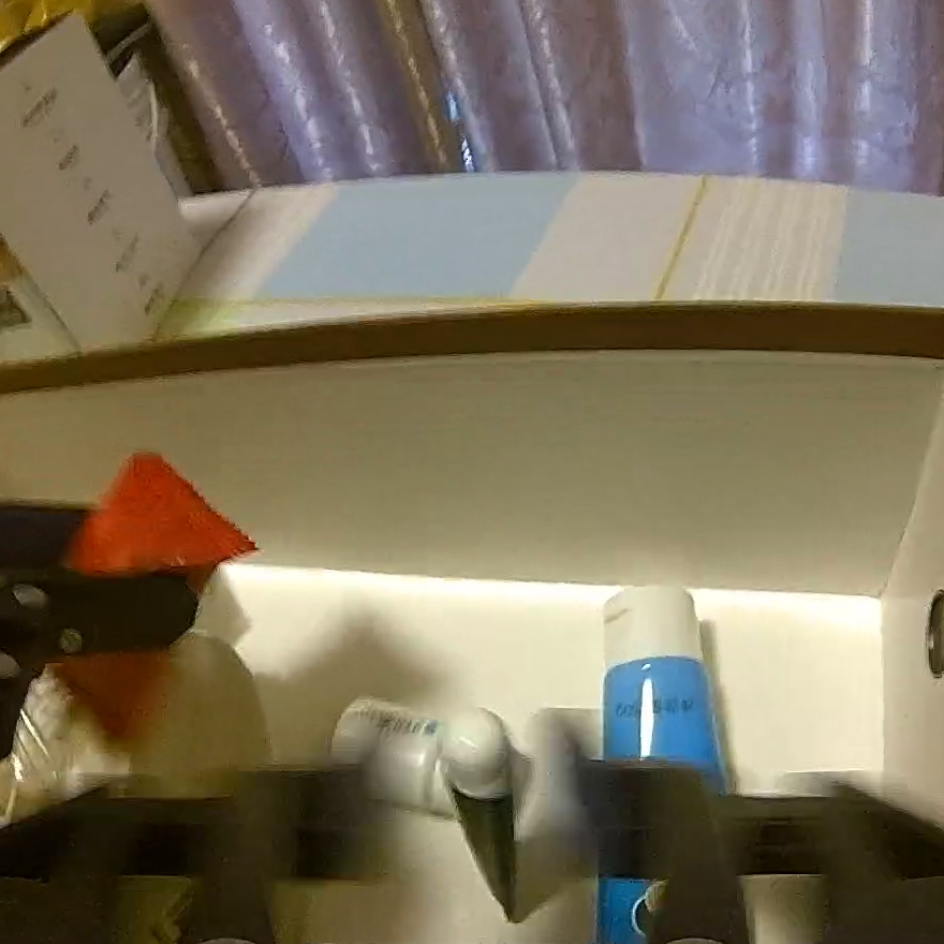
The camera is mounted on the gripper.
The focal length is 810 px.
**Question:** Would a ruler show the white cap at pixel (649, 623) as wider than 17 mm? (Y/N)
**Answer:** Y

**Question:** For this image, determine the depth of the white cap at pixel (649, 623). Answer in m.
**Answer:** 0.220 m

